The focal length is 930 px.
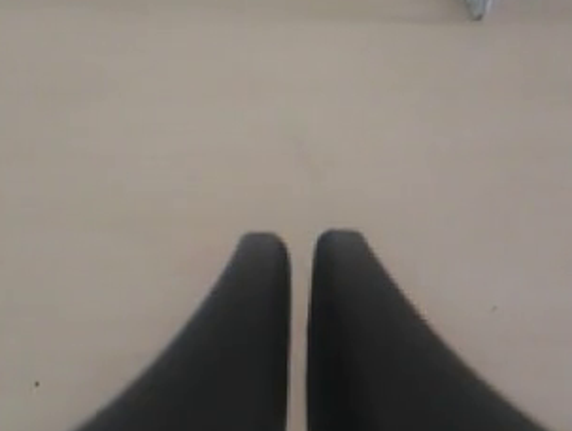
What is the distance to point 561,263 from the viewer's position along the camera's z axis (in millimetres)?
409

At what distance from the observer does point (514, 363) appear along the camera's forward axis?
36.4 cm

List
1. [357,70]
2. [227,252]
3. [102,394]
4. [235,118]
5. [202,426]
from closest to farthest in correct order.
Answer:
[202,426] → [102,394] → [227,252] → [235,118] → [357,70]

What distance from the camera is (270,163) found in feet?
1.506

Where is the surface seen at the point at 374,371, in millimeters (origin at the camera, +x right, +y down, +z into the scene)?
(8, 13, 83)

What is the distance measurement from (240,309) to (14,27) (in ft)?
1.663

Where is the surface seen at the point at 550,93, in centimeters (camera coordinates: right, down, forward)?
(15.1, -6.9, 52.4)

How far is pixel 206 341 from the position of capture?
0.289 feet

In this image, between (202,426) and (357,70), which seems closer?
(202,426)

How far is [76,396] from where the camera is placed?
34.5 cm

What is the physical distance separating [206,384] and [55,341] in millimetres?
298

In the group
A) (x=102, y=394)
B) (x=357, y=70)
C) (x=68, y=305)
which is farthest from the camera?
(x=357, y=70)

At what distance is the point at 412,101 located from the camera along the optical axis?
0.510 m

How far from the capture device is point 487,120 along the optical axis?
497mm

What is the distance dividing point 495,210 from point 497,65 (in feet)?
0.475

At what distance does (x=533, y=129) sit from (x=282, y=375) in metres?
0.428

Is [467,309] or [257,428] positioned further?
[467,309]

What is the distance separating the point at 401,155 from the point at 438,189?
31 mm

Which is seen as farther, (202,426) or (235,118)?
(235,118)

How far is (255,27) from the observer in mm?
574

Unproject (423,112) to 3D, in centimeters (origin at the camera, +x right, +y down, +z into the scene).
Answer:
(7.5, -5.6, 50.2)

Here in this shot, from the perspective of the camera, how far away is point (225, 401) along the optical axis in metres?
0.078

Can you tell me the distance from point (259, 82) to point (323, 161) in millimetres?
83
